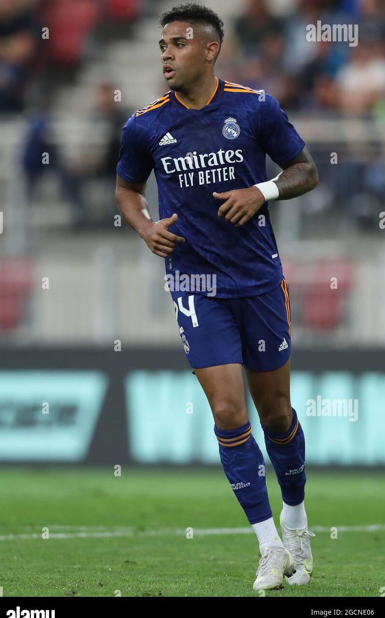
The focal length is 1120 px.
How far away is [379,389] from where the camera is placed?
11.7 metres

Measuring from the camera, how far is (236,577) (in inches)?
243

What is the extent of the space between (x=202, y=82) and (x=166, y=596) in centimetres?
269

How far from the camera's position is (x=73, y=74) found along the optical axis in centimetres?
1814

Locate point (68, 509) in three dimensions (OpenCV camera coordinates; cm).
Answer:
(-105, 170, 955)

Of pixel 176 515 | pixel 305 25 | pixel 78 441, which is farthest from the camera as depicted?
pixel 305 25

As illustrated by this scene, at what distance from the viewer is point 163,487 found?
438 inches

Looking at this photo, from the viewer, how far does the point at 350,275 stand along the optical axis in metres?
12.1

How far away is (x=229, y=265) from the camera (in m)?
6.02

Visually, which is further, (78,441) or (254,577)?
(78,441)

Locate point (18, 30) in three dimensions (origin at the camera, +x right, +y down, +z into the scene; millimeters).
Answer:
(-2630, -4221, 17015)

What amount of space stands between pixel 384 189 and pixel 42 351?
13.7ft

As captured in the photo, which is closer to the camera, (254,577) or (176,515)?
(254,577)

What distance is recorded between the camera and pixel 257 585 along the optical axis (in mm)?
5660

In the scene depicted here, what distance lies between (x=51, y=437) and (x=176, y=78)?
6.83 metres

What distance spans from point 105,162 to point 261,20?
428 centimetres

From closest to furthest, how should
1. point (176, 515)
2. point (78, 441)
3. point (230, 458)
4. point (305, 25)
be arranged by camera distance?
point (230, 458), point (176, 515), point (78, 441), point (305, 25)

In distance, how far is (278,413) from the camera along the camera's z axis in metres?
6.12

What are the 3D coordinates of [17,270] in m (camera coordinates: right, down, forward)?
(-1.96, -0.43, 12.57)

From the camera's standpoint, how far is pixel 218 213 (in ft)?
19.2

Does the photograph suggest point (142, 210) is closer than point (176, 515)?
Yes

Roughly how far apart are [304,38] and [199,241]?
34.7ft

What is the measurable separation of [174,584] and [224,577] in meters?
0.38
